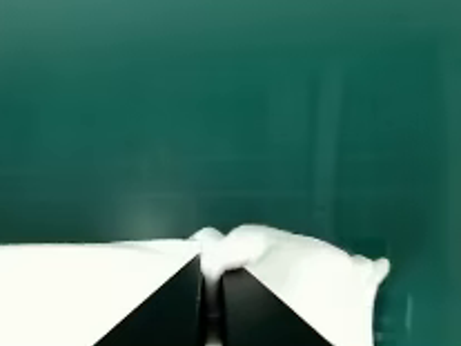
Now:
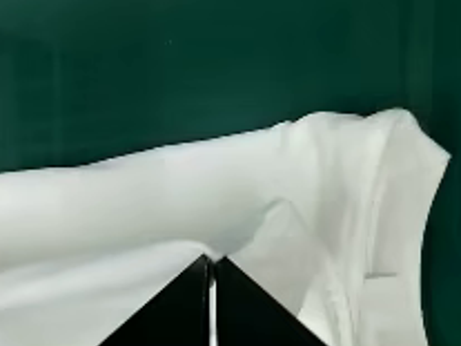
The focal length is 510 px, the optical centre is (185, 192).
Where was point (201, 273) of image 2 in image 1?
on the gripper
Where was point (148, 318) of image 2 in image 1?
on the gripper
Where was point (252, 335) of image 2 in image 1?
on the gripper
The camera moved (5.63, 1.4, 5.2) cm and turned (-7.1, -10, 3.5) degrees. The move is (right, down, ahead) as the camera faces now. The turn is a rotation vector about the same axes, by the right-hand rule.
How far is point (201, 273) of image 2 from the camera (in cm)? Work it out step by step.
Match in image 1: it moves with the camera, so can't triangulate
Depth ≈ 15.0 cm
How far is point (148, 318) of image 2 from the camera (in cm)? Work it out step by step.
Match in image 1: it moves with the camera, so can't triangulate
Depth ≈ 12.0 cm
